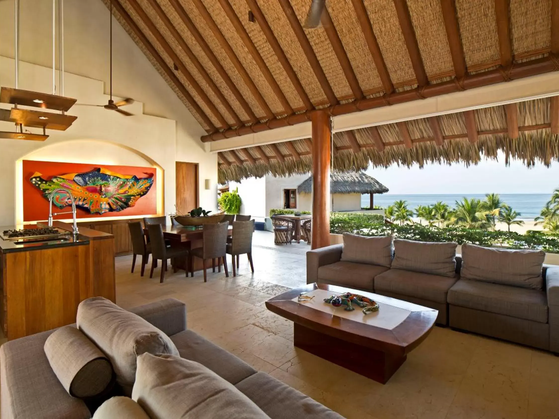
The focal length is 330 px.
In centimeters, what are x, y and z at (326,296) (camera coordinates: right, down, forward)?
(43, 78, 295)

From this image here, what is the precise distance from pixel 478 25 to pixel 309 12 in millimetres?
2591

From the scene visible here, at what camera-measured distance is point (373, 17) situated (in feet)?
14.6

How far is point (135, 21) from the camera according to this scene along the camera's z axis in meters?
7.11

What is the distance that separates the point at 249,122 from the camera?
752cm

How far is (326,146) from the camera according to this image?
231 inches

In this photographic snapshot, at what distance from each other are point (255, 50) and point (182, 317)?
4930mm

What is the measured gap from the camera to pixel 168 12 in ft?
20.4

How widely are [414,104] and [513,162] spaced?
70.0 inches

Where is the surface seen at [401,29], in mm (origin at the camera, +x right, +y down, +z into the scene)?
(1620, -2370, 4278)

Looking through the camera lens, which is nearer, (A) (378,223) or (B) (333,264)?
(B) (333,264)

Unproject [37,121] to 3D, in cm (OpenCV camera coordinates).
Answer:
(-251, -92, 353)

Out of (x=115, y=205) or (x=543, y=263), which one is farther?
(x=115, y=205)

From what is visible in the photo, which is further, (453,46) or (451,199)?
(451,199)

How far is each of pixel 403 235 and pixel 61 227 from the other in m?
5.22

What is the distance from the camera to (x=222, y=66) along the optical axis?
6.55 metres

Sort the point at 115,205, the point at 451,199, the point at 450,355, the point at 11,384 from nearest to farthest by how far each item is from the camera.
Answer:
1. the point at 11,384
2. the point at 450,355
3. the point at 451,199
4. the point at 115,205

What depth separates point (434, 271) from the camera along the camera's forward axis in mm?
3566

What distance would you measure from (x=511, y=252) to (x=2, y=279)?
4808mm

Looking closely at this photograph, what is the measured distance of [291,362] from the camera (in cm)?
258

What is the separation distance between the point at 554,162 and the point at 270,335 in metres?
4.79

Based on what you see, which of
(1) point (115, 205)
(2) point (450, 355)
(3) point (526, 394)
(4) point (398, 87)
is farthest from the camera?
(1) point (115, 205)

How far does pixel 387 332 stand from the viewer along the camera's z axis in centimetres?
215
